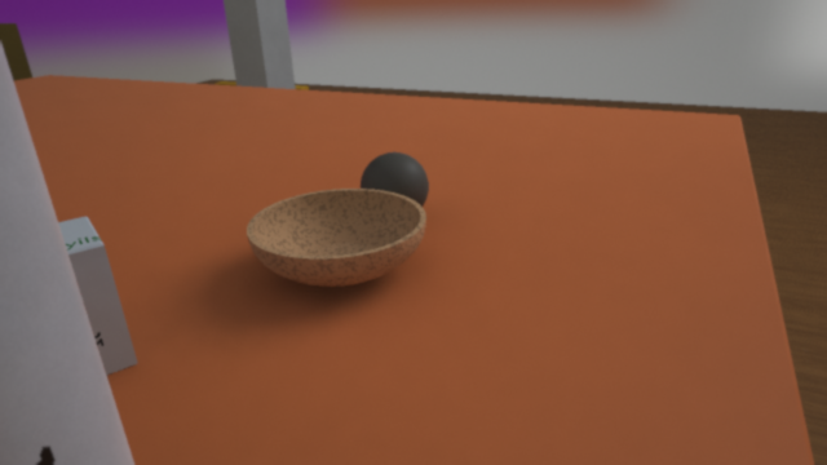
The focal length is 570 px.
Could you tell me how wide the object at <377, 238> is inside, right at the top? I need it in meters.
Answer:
0.079 m
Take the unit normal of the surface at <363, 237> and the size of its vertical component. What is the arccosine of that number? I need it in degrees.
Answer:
30 degrees
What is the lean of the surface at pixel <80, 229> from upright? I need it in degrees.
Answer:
90 degrees
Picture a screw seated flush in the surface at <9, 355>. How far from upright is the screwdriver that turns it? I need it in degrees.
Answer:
90 degrees
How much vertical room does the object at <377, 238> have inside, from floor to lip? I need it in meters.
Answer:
0.023 m
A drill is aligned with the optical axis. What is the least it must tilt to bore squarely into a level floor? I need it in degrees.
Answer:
66 degrees
